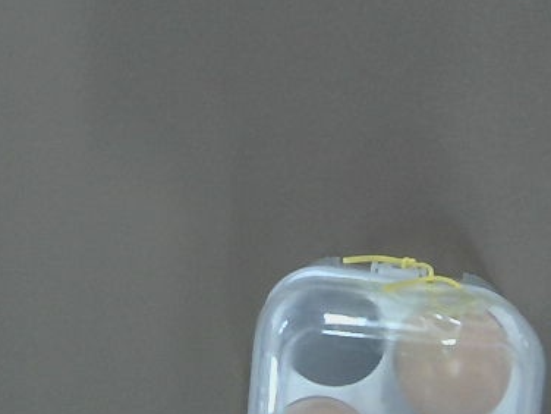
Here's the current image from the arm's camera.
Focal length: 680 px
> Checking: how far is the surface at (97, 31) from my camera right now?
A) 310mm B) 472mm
A
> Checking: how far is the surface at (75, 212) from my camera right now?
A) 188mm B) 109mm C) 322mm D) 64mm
C
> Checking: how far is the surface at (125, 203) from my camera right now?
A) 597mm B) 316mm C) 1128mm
B
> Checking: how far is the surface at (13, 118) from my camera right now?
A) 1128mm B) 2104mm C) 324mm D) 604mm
C
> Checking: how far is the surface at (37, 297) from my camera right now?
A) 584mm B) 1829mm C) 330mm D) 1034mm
C
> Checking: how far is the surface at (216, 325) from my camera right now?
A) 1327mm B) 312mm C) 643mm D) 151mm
B
